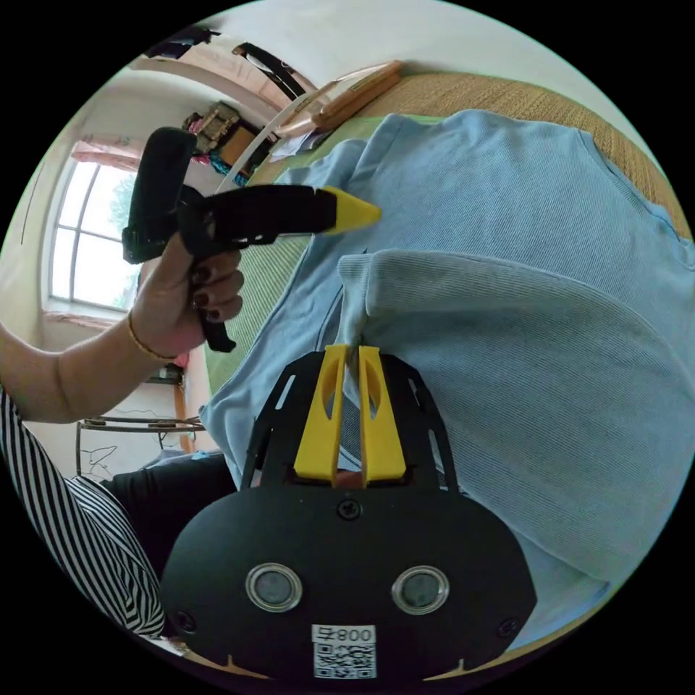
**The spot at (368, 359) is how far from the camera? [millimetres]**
106 millimetres.

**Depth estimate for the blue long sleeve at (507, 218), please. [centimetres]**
10.8 centimetres.

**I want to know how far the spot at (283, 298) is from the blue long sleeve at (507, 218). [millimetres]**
249 millimetres.

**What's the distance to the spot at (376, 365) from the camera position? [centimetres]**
10.1 centimetres.

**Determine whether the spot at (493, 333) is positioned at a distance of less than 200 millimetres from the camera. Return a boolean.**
True

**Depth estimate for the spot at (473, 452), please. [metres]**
0.109 metres.

